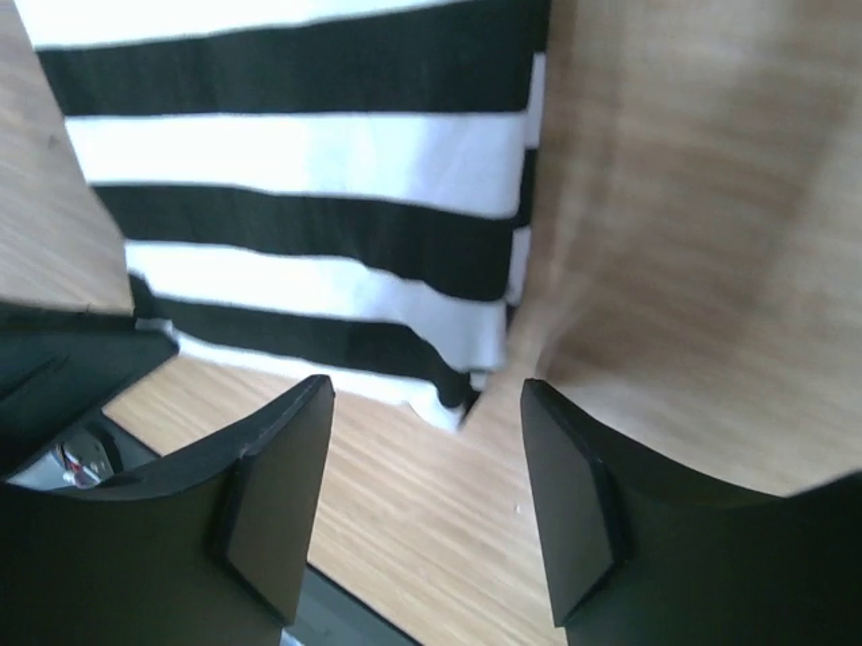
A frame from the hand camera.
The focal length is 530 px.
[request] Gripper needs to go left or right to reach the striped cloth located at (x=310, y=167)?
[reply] left
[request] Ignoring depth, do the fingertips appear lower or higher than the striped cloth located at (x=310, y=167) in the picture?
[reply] lower
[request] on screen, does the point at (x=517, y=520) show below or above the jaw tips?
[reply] below
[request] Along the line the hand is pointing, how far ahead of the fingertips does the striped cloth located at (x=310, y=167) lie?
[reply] 39 mm
